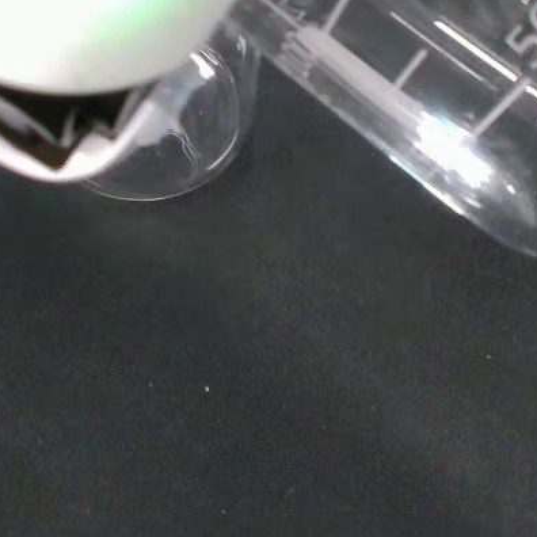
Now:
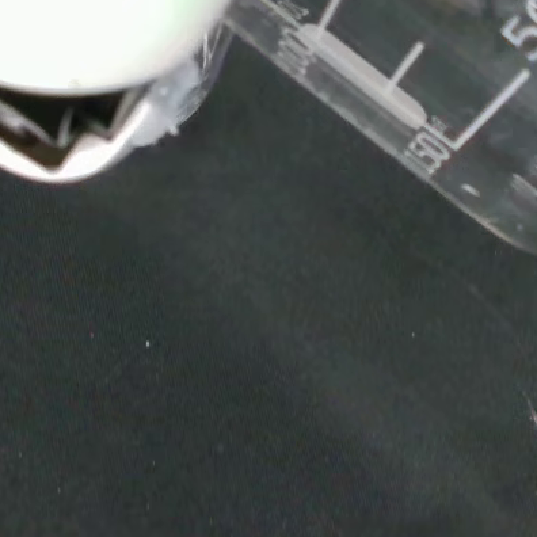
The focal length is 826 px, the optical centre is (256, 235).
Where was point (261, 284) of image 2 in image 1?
[318, 317]
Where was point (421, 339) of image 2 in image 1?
[497, 360]
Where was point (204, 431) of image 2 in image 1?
[273, 475]
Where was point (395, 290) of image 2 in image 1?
[462, 311]
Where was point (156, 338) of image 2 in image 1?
[216, 382]
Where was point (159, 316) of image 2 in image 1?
[217, 360]
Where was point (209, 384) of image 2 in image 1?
[274, 425]
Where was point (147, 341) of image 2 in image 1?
[206, 386]
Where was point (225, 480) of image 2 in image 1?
[300, 526]
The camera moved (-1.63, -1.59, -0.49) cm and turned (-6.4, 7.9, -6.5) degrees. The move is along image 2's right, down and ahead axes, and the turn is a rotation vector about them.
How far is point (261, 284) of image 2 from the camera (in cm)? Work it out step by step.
Same point in image 1: (318, 317)
Lens distortion: small
Without the rotation = (318, 317) rotated by (6.4, -7.9, 6.5) degrees = (200, 225)
Shift in x = 200 − 261 = -61 px
Pixels from centre = 200 − 256 = -56 px
Depth = (focal length × move right − pixels from centre × move ahead) ÷ shift = (826 × (-1.63) − (-56) × (-0.49)) ÷ (-61) = (-1346.38 − 27.44) ÷ (-61) = -1373.82 ÷ (-61) = 22.5 cm
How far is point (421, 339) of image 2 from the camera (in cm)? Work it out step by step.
Same point in image 1: (497, 360)
Lens distortion: small
Without the rotation = (497, 360) rotated by (6.4, -7.9, 6.5) degrees = (366, 284)
Shift in x = 366 − 421 = -55 px
Pixels from centre = 366 − 256 = 110 px
Depth = (focal length × move right − pixels from centre × move ahead) ÷ shift = (826 × (-1.63) − 110 × (-0.49)) ÷ (-55) = (-1346.38 − (-53.9)) ÷ (-55) = -1292.48 ÷ (-55) = 23.5 cm
